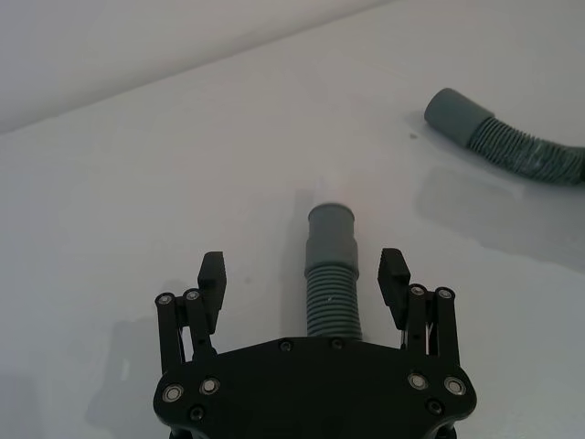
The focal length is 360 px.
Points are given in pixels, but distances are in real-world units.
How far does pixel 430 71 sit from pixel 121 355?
33.7 cm

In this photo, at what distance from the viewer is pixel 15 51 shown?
0.871 feet

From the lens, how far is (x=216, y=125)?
0.929ft

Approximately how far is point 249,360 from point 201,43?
328 mm

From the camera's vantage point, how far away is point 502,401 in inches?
6.26

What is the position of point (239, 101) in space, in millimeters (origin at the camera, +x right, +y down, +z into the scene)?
(-43, -100, 301)

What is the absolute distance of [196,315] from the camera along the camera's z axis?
0.454ft

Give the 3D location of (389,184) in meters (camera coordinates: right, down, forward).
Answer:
(0.065, -0.024, 0.237)

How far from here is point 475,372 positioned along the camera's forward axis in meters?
0.166

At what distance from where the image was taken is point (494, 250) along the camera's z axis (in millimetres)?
214

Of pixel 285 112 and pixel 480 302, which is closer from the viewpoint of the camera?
pixel 480 302

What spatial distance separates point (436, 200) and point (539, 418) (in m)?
0.127

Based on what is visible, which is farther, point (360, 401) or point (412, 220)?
point (412, 220)

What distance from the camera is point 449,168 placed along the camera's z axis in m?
0.254

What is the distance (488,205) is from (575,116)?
0.169 m

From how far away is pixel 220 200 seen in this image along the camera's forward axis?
0.234m

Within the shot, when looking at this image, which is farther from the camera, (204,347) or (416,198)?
(416,198)

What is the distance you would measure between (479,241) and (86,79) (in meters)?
0.333

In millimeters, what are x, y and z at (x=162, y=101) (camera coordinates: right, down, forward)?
(-111, -102, 307)

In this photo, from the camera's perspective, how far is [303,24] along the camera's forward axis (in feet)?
1.283

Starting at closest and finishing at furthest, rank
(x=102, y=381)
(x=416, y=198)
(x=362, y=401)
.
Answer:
(x=362, y=401)
(x=102, y=381)
(x=416, y=198)

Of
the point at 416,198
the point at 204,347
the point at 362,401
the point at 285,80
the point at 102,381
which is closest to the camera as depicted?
the point at 362,401

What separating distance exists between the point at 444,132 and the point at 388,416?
0.758 feet
